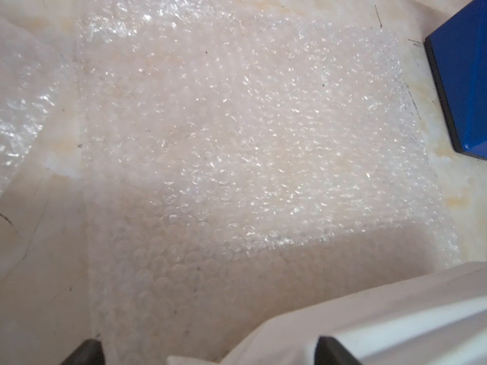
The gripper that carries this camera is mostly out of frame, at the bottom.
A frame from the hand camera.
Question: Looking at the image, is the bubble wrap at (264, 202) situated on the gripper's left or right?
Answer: Right, that's it.

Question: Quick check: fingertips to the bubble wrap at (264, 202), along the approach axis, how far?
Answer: Close to 10.5 cm.

